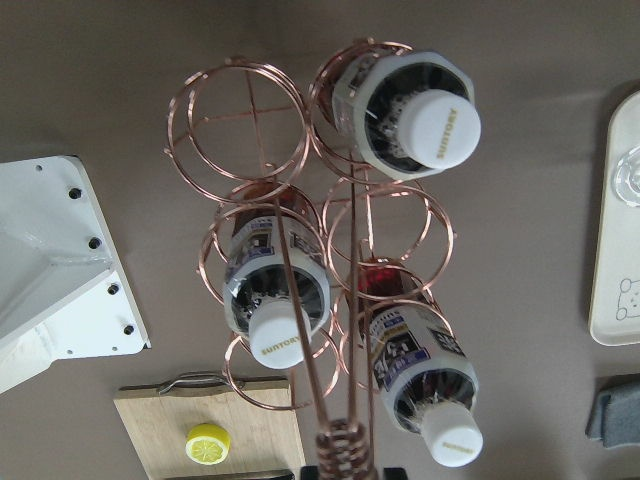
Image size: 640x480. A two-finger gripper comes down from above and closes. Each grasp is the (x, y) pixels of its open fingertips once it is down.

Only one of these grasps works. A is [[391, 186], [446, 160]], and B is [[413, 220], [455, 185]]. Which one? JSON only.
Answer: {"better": "B", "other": "blocked"}

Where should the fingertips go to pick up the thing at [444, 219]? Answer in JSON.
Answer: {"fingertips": [[418, 213], [447, 195]]}

